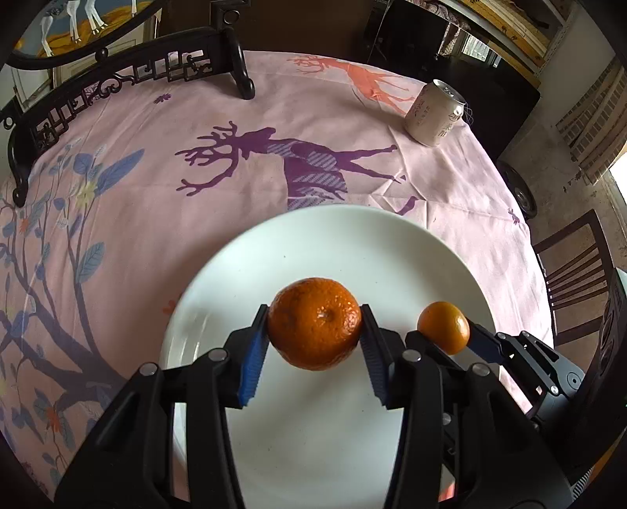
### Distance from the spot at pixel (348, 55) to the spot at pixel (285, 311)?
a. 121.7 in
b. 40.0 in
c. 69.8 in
b. 40.0 in

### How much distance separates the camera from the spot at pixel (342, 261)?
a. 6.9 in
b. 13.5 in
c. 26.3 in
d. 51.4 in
a. 6.9 in

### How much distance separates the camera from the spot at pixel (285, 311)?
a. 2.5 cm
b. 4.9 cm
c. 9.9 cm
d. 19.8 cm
c. 9.9 cm

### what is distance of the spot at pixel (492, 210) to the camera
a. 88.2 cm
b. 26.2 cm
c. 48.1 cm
b. 26.2 cm

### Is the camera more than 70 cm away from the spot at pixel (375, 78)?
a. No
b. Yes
a. No

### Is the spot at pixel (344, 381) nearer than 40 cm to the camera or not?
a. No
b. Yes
b. Yes

